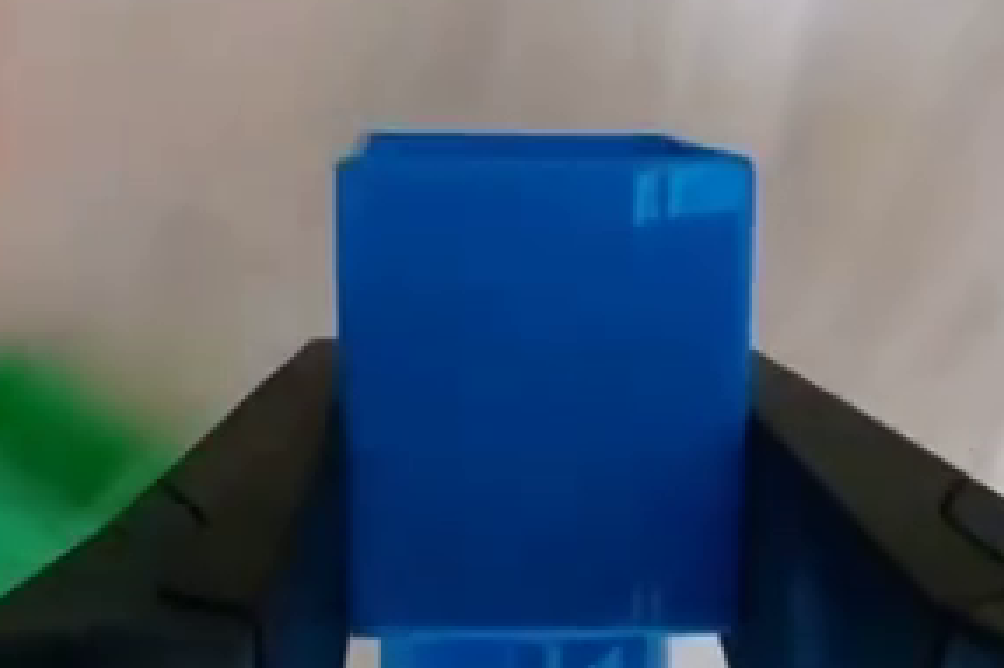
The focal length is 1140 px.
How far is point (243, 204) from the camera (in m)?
0.184
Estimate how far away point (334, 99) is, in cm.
17.9
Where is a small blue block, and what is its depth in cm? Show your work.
Location: (543, 253)
Edge pixels: (344, 384), (746, 384)
Apparent span = 746 - 344 = 402 px
Physical span: about 3.1 cm
Distance from the camera = focal length * physical span / apparent span = 1140 * 3.1 / 402 = 8.8 cm
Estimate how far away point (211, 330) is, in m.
0.188
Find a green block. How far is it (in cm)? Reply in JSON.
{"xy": [15, 470], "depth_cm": 16.9}
